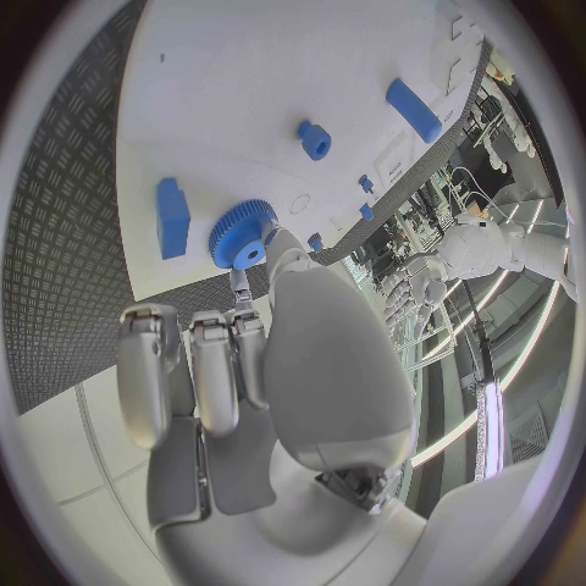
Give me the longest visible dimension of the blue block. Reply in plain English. Roughly 1.2 in.
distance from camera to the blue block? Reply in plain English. 2.0 in or so.
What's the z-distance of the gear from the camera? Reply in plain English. 4.5 in.
